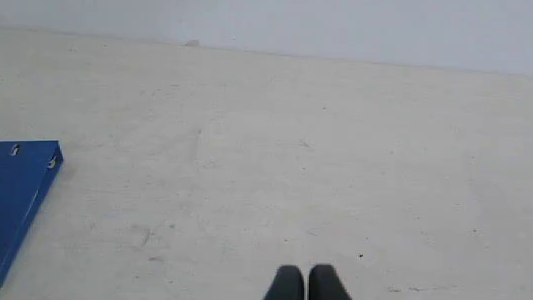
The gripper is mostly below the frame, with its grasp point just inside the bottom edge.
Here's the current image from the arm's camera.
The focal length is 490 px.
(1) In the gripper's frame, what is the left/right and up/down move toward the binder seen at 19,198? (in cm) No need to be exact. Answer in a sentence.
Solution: To line the gripper up with the binder seen at 19,198 in its own frame, it should move 22 centimeters left and 8 centimeters down.
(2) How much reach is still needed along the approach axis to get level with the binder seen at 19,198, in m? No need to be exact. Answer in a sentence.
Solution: The along-axis distance from the fingertips to the binder seen at 19,198 works out to 0.25 meters.
